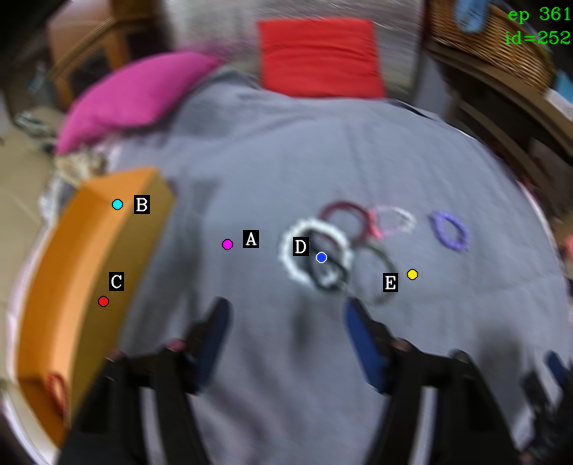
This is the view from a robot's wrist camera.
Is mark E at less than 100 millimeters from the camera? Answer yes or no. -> no
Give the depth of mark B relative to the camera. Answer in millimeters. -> About 280 millimeters.
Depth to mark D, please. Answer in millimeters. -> The depth is 205 millimeters.
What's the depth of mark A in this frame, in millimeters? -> It's roughly 227 millimeters from the lens.
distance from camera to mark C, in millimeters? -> Roughly 148 millimeters.
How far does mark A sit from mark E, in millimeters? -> Roughly 191 millimeters.
